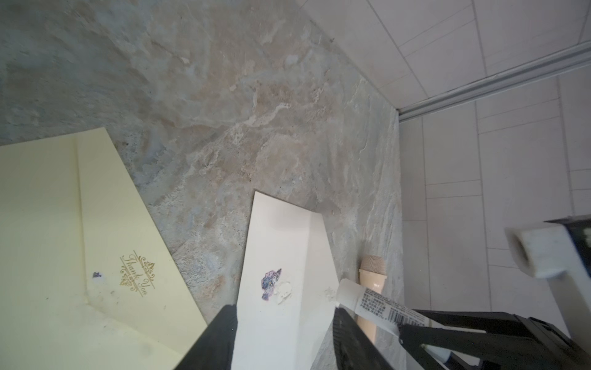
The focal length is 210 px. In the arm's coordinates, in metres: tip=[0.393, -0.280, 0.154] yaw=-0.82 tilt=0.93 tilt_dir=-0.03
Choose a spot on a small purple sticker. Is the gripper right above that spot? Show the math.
Small purple sticker: at (271, 276)
Going straight down, the gripper lands at: (181, 272)
Error right in the image ≈ 0.111 m
Error up in the image ≈ -0.020 m
Image right, in the arm's axes = (cos(yaw), sin(yaw)) = (cos(-0.82), sin(-0.82)) = (0.682, -0.731)
Image up, in the arm's axes = (-sin(yaw), cos(yaw)) = (0.731, 0.682)
Move = error right * image right + error up * image up = 0.111 * (0.682, -0.731) + (-0.020) * (0.731, 0.682) = (0.061, -0.095) m
Target = tip + move = (0.393, -0.280) + (0.061, -0.095) = (0.454, -0.375) m
Distance to move = sqrt(0.061^2 + (-0.095)^2) = 0.113 m
Lined up (within 0.02 m)? 0.113 >= 0.02, so no
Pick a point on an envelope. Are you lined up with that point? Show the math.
Envelope: at (99, 307)
Going straight down, the gripper lands at: (181, 272)
Error right in the image ≈ -0.057 m
Error up in the image ≈ -0.015 m
Image right, in the arm's axes = (cos(yaw), sin(yaw)) = (cos(-0.82), sin(-0.82)) = (0.682, -0.731)
Image up, in the arm's axes = (-sin(yaw), cos(yaw)) = (0.731, 0.682)
Move = error right * image right + error up * image up = -0.057 * (0.682, -0.731) + (-0.015) * (0.731, 0.682) = (-0.050, 0.031) m
Target = tip + move = (0.393, -0.280) + (-0.050, 0.031) = (0.343, -0.249) m
Distance to move = sqrt((-0.050)^2 + 0.031^2) = 0.059 m
Lined up (within 0.02 m)? 0.059 >= 0.02, so no
